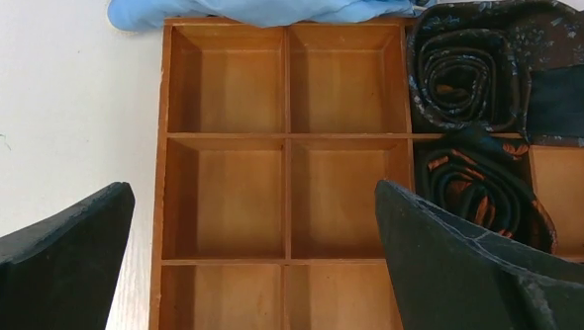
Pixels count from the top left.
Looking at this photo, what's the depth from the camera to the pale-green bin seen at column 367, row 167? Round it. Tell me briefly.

I don't see any pale-green bin in this image.

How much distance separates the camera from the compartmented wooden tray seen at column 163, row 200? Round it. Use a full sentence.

The picture puts the compartmented wooden tray seen at column 163, row 200 at a depth of 11in.

